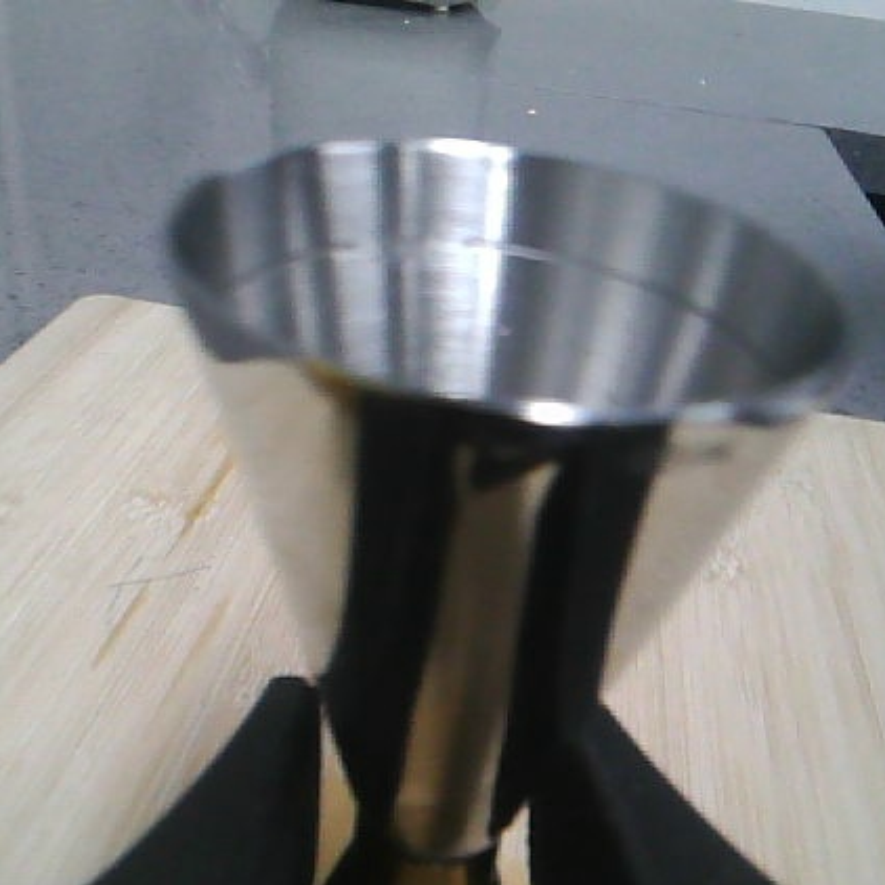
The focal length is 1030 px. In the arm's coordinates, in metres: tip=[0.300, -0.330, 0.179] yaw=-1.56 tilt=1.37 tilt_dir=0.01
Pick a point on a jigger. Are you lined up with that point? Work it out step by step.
Jigger: at (508, 357)
Going straight down, the gripper lands at: (431, 755)
Offset right in the image ≈ 0.004 m
Offset up in the image ≈ 0.009 m
Image right, in the arm's axes = (cos(yaw), sin(yaw)) = (cos(-1.56), sin(-1.56)) = (0.011, -1.000)
Image up, in the arm's axes = (-sin(yaw), cos(yaw)) = (1.000, 0.011)
Move = offset right * image right + offset up * image up = 0.004 * (0.011, -1.000) + 0.009 * (1.000, 0.011) = (0.009, -0.004) m
New position = tip + move = (0.300, -0.330) + (0.009, -0.004) = (0.309, -0.334) m
Distance to move = sqrt(0.009^2 + (-0.004)^2) = 0.010 m
Lined up (within 0.02 m)? 0.010 < 0.02, so yes
